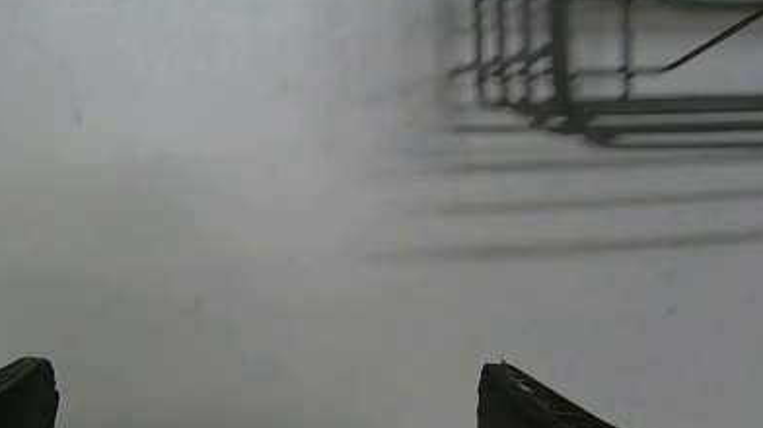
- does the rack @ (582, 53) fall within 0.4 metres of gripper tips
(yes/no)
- yes
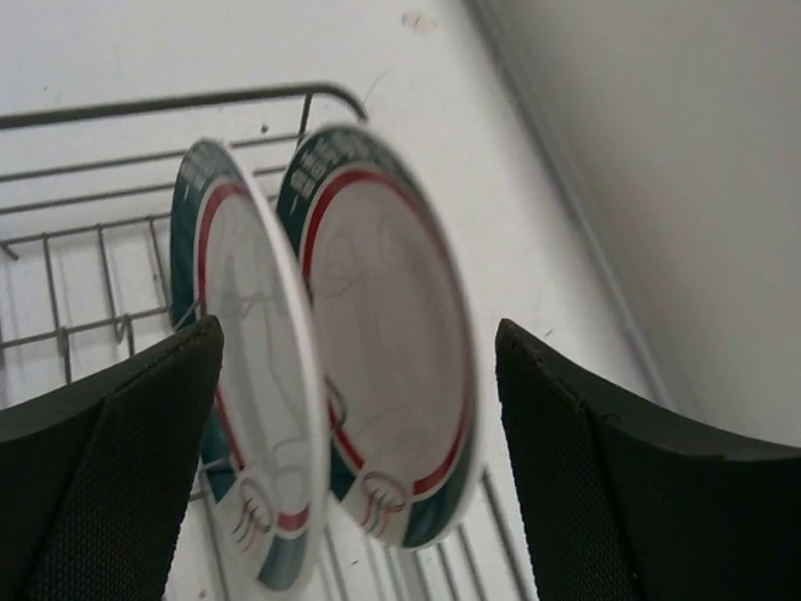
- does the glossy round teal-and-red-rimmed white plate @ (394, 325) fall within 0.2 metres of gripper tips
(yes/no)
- yes
